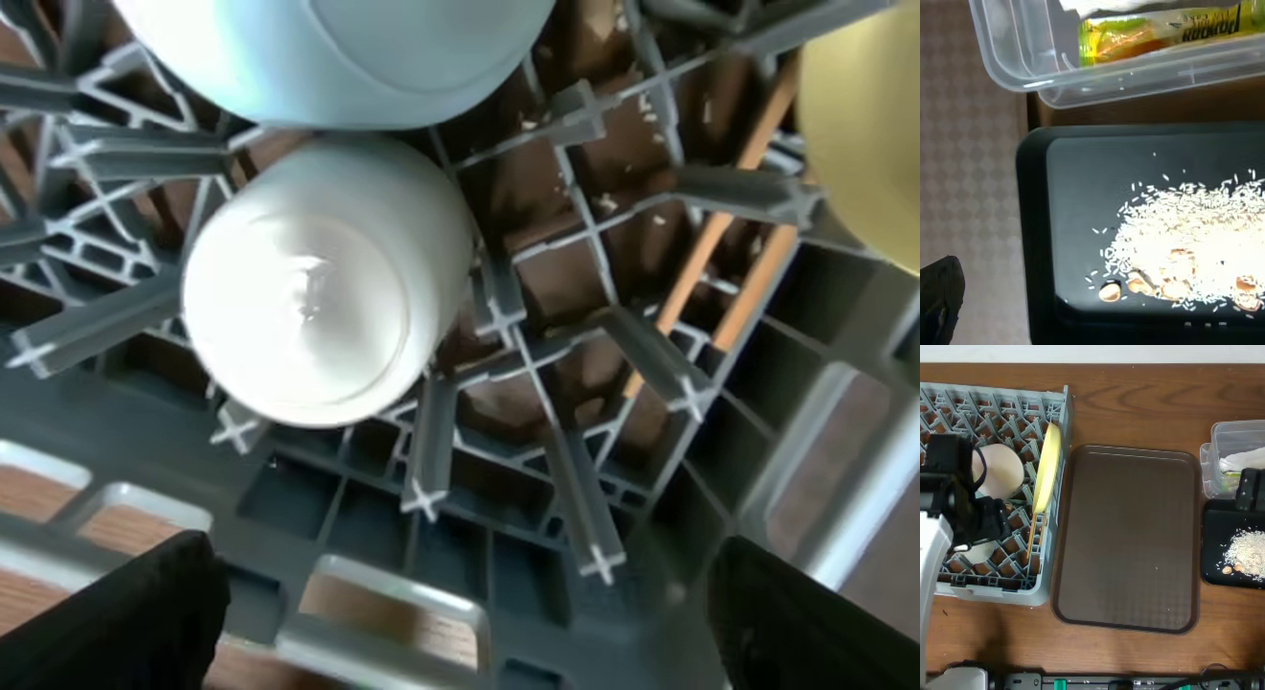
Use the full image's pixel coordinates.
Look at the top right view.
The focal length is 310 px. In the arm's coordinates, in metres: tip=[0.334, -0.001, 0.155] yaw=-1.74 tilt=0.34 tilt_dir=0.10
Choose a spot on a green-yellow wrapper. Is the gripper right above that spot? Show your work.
Green-yellow wrapper: pixel (1173, 23)
Going straight down, the gripper lands at: (1131, 193)
Offset right in the picture ≈ 0.027 m
Offset up in the picture ≈ 0.124 m
Picture right, in the arm's axes = (cos(yaw), sin(yaw)) = (cos(-1.74), sin(-1.74)) = (-0.168, -0.986)
Picture up, in the arm's axes = (-sin(yaw), cos(yaw)) = (0.986, -0.168)
Move = offset right × picture right + offset up × picture up = 0.027 × (-0.168, -0.986) + 0.124 × (0.986, -0.168) = (0.118, -0.047) m
Goal = tip + move = (0.334, -0.001) + (0.118, -0.047) = (0.452, -0.048) m
Distance to move = √(0.118² + (-0.047)²) = 0.127 m
Lined up (within 0.02 m)? 0.127 ≥ 0.02, so no
